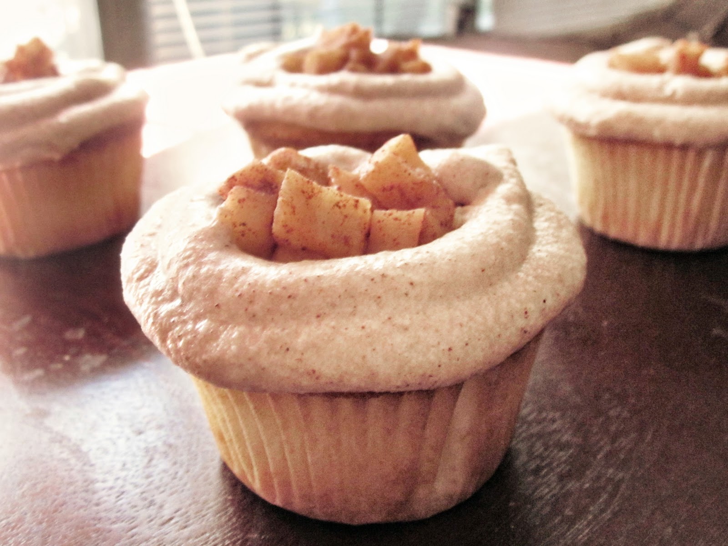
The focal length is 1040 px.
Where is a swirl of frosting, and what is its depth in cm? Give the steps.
Location: (358, 295)
Edges: (133, 310), (584, 266)
Span in pixels = sqrt((584 - 133)^2 + (310 - 266)^2) = 453 px
True span ≈ 7.8 cm
Depth = focal length * true span / span in pixels = 1040 * 7.8 / 453 = 17.9 cm
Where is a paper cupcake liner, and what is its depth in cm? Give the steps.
Location: (371, 443)
Edges: (222, 455), (510, 432)
Span in pixels = sqrt((510 - 222)^2 + (455 - 432)^2) = 289 px
True span ≈ 5.2 cm
Depth = focal length * true span / span in pixels = 1040 * 5.2 / 289 = 18.7 cm
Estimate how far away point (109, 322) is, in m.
0.258
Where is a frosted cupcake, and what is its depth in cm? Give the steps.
Location: (358, 317)
Edges: (140, 321), (577, 292)
Span in pixels = sqrt((577 - 140)^2 + (321 - 292)^2) = 438 px
True span ≈ 7.8 cm
Depth = focal length * true span / span in pixels = 1040 * 7.8 / 438 = 18.5 cm
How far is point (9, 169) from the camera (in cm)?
27.4
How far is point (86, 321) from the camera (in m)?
0.259
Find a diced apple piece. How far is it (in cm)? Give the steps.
Location: (407, 185)
Edges: (376, 151), (449, 229)
Span in pixels = sqrt((449 - 376)^2 + (229 - 151)^2) = 107 px
True span ≈ 2.0 cm
Depth = focal length * true span / span in pixels = 1040 * 2.0 / 107 = 19.4 cm
